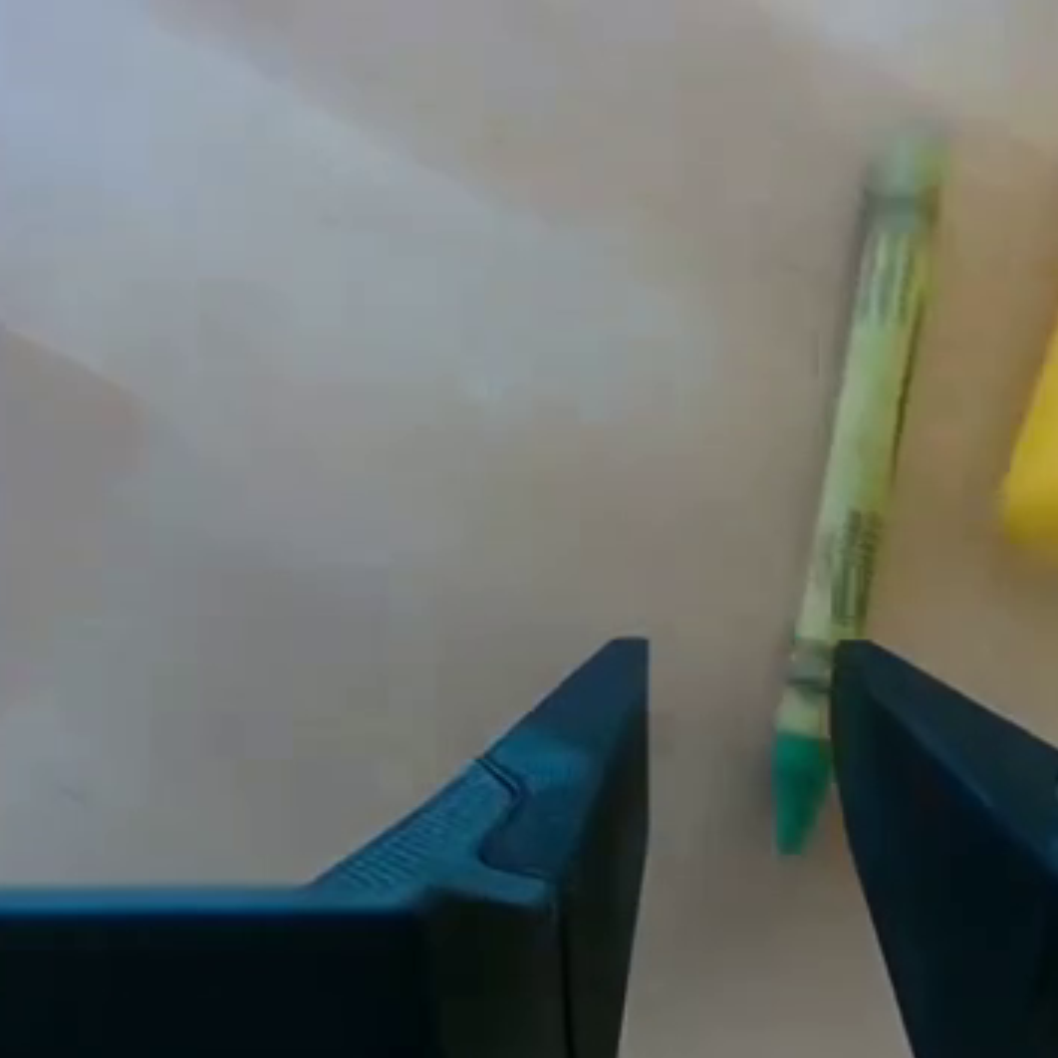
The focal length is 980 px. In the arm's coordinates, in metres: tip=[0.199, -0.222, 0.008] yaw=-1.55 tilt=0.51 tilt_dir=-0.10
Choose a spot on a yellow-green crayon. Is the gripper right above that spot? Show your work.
Yellow-green crayon: at (856, 506)
Where the gripper would land: (747, 692)
Offset right in the image: about 0.015 m
Offset up in the image: about 0.025 m
Image right, in the arm's axes = (cos(yaw), sin(yaw)) = (cos(-1.55), sin(-1.55)) = (0.021, -1.000)
Image up, in the arm's axes = (-sin(yaw), cos(yaw)) = (1.000, 0.021)
Move = offset right * image right + offset up * image up = 0.015 * (0.021, -1.000) + 0.025 * (1.000, 0.021) = (0.025, -0.014) m
Goal = tip + move = (0.199, -0.222) + (0.025, -0.014) = (0.224, -0.236) m
Length of the move = sqrt(0.025^2 + (-0.014)^2) = 0.029 m
Lined up (within 0.02 m)? 0.029 >= 0.02, so no
